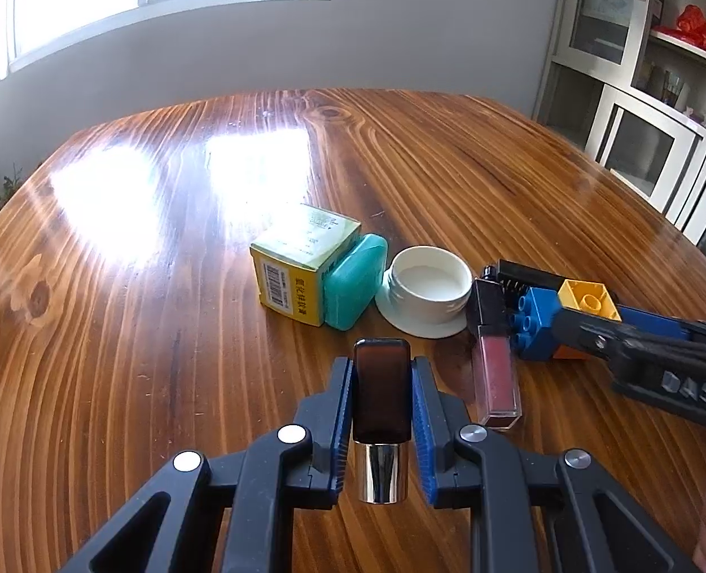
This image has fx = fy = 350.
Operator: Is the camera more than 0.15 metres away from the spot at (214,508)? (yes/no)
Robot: No.
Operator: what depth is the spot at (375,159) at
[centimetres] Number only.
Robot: 37.4
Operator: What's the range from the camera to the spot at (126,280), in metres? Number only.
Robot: 0.221
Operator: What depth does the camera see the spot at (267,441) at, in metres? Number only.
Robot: 0.077
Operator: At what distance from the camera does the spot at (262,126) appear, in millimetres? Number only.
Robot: 449
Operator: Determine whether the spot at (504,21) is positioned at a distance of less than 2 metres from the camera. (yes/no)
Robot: Yes.
